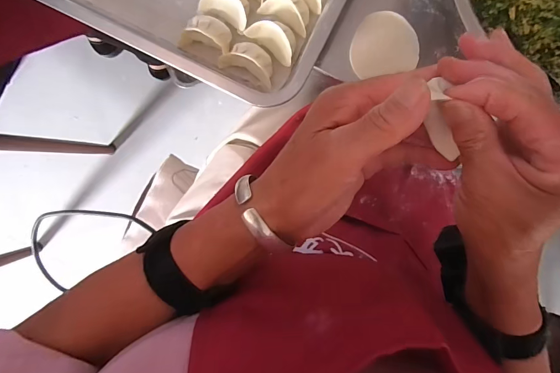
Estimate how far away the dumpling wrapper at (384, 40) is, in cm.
37.1
